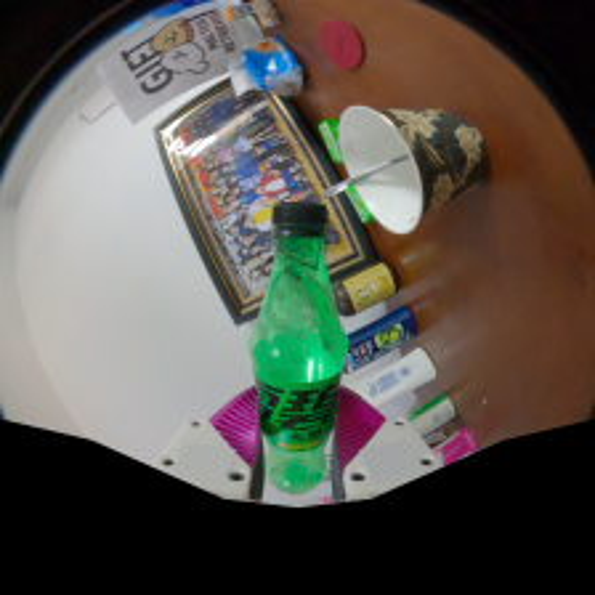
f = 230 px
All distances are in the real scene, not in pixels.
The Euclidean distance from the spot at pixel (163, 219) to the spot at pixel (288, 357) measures 60.7 centimetres.
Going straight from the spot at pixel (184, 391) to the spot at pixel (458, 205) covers 78.7 centimetres.
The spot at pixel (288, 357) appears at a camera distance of 9.5 centimetres.
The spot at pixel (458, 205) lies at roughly 17.0 centimetres from the camera.
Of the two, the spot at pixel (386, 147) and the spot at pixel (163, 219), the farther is the spot at pixel (163, 219).
